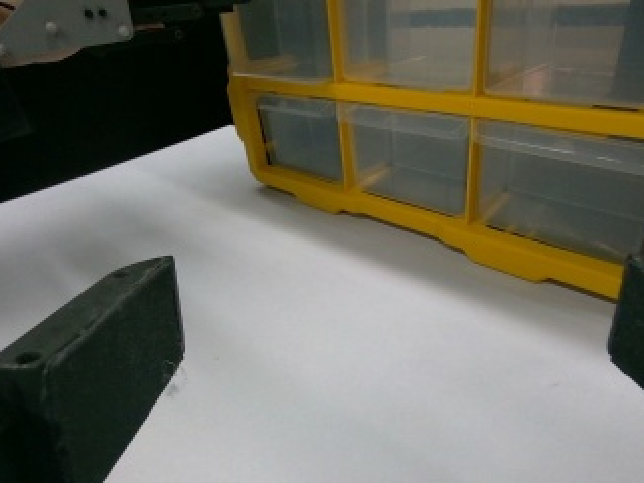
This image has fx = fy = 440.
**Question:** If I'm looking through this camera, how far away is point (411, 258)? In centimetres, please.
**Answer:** around 33.6 cm

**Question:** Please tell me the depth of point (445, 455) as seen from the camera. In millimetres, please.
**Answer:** around 196 mm

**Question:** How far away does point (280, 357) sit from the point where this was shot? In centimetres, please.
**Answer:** around 26.6 cm

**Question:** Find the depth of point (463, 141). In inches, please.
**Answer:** around 11.7 in

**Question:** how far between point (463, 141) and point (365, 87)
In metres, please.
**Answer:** around 0.088 m

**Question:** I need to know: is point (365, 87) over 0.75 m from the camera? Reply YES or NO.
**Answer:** NO

